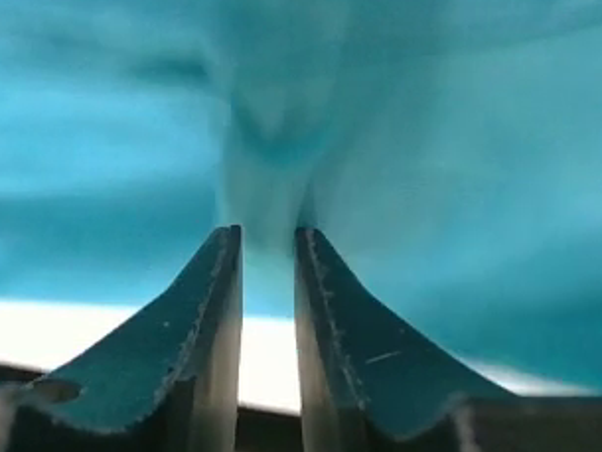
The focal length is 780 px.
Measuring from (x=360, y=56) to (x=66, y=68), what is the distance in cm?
5.7

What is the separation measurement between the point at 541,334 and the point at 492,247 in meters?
0.031

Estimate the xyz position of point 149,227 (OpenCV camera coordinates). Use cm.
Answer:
(-3.4, 0.0, 17.4)

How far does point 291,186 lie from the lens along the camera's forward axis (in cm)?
15.9

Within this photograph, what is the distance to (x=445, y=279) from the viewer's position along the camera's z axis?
0.173m

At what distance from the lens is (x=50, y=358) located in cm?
21.8

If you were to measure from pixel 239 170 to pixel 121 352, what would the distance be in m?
0.077

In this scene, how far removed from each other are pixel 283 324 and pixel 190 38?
8.0 cm

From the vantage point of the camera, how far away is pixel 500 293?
176 mm

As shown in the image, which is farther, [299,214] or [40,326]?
[40,326]

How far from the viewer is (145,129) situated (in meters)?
0.155

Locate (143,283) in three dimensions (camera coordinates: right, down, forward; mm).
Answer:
(-38, 14, 187)

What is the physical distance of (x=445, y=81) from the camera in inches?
5.65

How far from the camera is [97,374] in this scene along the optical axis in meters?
0.080

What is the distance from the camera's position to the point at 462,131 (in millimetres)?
151

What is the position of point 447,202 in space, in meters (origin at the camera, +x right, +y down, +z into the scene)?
(0.030, -0.005, 0.160)

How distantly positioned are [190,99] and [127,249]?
1.87 inches

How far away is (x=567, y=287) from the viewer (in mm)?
173

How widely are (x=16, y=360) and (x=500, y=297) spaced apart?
13.8cm
